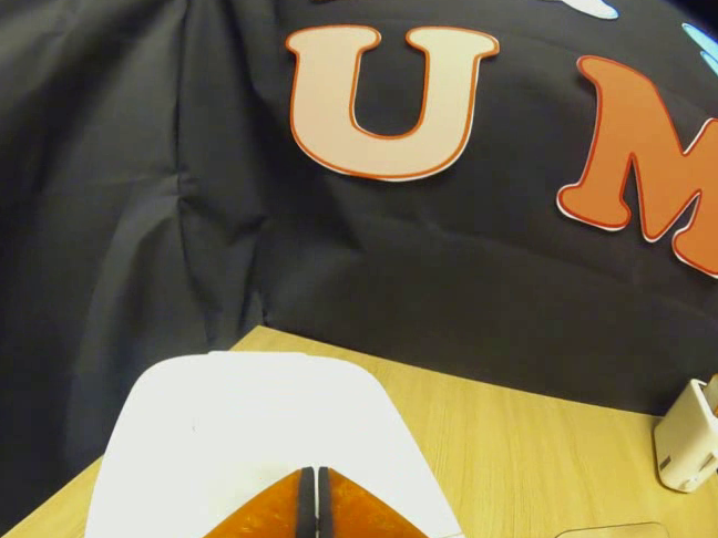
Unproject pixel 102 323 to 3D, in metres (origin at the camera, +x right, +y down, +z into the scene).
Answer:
(-0.535, 0.114, 0.594)

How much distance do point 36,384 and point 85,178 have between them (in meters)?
0.483

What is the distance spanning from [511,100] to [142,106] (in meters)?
0.706

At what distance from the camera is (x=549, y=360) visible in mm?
562

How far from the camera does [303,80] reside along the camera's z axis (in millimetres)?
561

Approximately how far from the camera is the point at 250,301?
2.651ft

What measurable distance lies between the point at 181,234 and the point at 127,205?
0.152 m

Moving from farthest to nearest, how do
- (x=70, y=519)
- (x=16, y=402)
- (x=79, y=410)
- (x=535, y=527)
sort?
(x=79, y=410) > (x=16, y=402) > (x=535, y=527) > (x=70, y=519)

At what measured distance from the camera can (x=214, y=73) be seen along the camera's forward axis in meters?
0.652

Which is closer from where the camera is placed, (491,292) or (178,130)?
(491,292)

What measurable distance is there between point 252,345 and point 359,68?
26.45 inches

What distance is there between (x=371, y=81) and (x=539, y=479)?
0.753 m

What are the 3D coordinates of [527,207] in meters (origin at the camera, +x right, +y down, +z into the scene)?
(0.254, -0.111, 0.485)

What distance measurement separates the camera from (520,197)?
0.484m

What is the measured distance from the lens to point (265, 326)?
2.714 ft

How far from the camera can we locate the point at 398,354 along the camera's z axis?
0.698m

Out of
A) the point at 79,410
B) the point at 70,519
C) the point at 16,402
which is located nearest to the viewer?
the point at 70,519

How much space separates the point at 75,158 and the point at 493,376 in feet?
3.116

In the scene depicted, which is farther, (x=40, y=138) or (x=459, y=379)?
(x=459, y=379)

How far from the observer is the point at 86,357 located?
0.562 metres

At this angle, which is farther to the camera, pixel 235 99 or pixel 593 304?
pixel 235 99

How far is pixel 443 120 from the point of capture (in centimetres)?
48.5

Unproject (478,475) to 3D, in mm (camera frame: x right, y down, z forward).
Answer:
(190, 334, 420)
